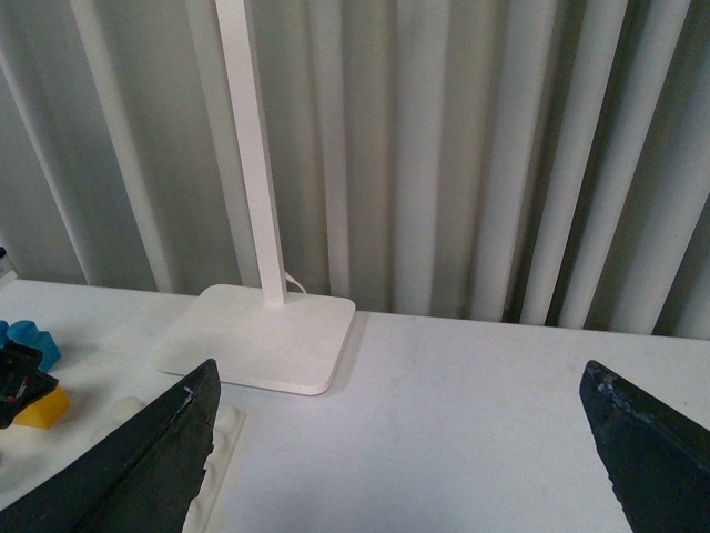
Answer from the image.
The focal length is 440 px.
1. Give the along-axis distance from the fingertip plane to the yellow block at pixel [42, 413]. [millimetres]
about 210 mm
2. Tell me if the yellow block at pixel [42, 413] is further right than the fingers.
no
